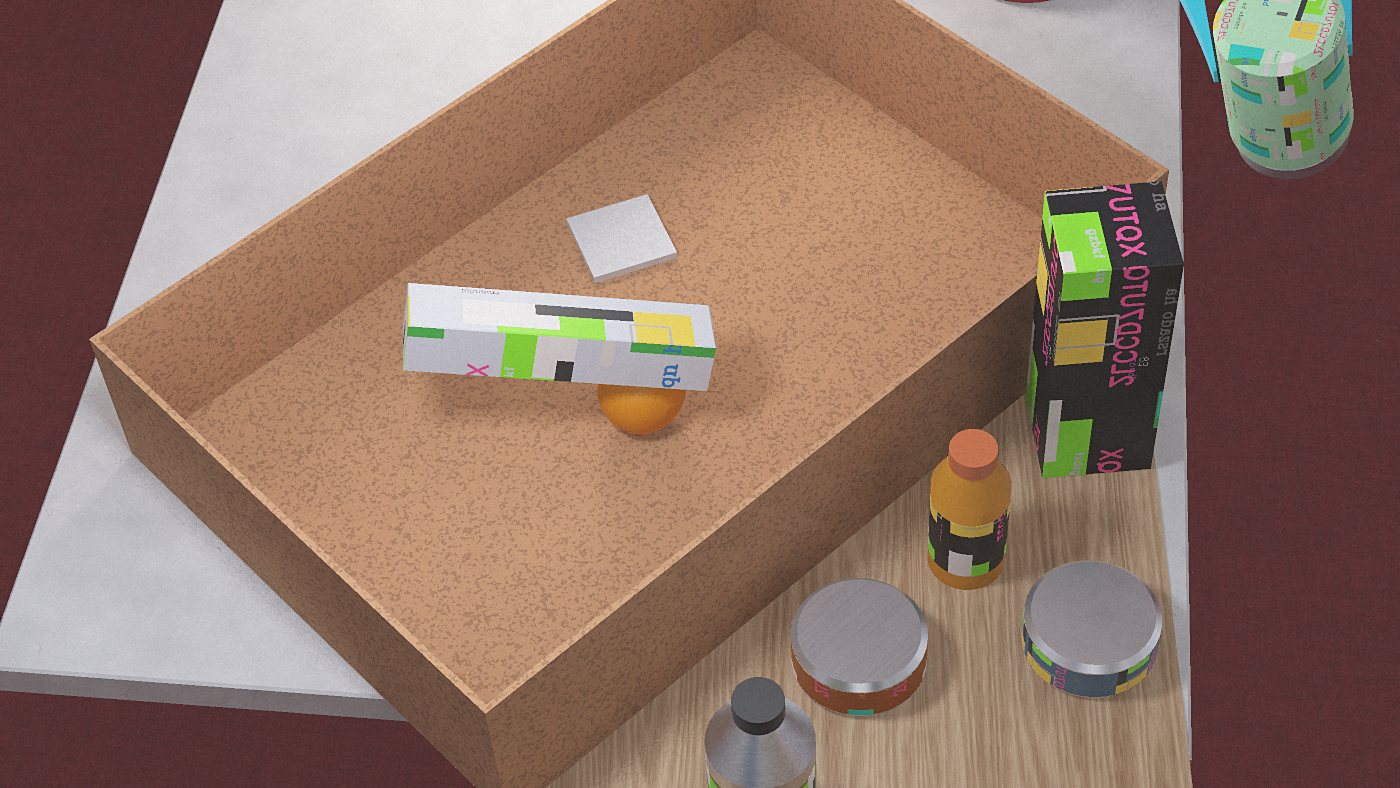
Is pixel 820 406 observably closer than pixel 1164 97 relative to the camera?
Yes

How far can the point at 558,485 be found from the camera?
5.258ft

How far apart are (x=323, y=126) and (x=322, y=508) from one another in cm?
37.2

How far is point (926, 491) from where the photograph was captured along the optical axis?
158.9cm

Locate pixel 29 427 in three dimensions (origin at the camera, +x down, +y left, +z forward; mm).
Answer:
(35, 693, 2471)

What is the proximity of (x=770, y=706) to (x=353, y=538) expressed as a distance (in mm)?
381

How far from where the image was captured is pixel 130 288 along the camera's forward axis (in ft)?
5.712

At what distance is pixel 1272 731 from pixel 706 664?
852 mm

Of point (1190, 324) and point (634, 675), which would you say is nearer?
point (634, 675)

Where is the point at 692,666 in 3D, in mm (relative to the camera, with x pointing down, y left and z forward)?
(172, 5, 1509)

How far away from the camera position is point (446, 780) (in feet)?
7.159

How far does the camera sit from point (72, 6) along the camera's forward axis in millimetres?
2887

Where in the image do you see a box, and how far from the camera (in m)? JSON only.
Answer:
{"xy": [1102, 327], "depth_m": 1.475}

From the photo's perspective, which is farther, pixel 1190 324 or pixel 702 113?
pixel 1190 324

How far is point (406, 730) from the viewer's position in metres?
2.218

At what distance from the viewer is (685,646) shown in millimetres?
1486

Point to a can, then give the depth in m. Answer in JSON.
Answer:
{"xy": [1091, 628], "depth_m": 1.473}

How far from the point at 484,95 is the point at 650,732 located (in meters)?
0.484

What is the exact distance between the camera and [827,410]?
1633mm
